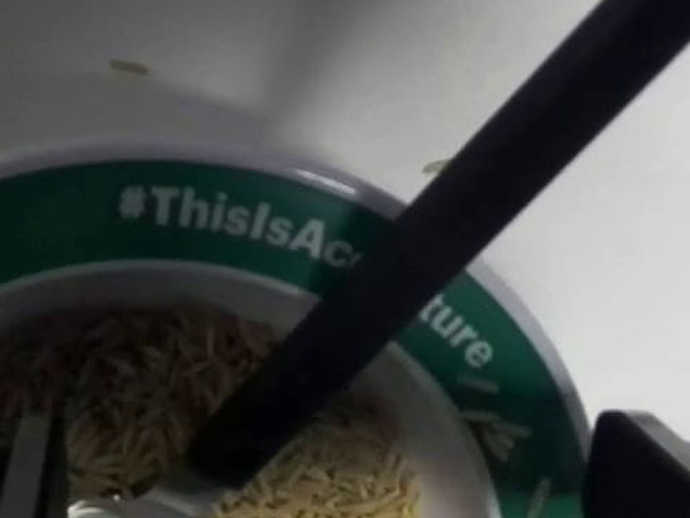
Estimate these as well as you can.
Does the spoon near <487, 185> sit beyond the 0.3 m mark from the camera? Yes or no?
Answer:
No
